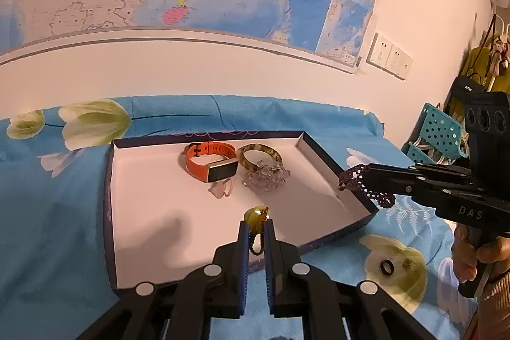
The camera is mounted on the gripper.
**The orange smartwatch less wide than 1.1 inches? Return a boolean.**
false

